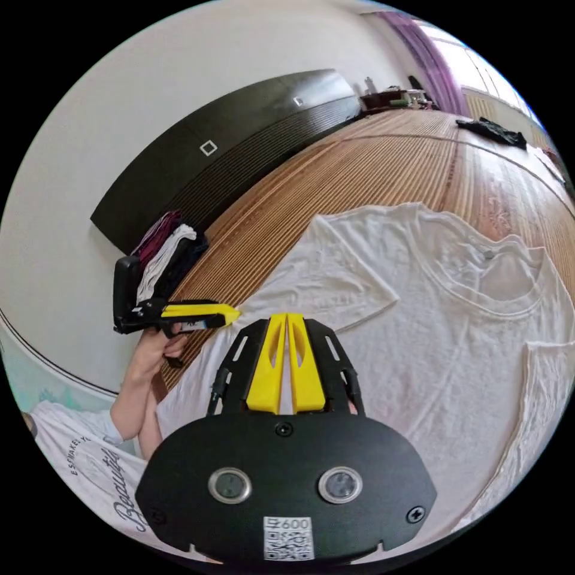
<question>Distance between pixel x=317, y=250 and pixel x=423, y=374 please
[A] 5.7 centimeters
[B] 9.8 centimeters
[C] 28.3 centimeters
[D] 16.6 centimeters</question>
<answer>C</answer>
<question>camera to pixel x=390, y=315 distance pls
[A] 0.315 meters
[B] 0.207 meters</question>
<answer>B</answer>
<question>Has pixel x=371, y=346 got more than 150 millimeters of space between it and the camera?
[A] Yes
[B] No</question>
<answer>A</answer>
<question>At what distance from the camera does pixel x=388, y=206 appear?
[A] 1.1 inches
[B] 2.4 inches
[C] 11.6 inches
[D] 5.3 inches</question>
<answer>C</answer>
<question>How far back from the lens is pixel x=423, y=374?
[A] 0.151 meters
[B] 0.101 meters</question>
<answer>A</answer>
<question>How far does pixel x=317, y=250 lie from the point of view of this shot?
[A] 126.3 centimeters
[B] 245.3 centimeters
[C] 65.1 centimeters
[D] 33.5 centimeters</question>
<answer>D</answer>
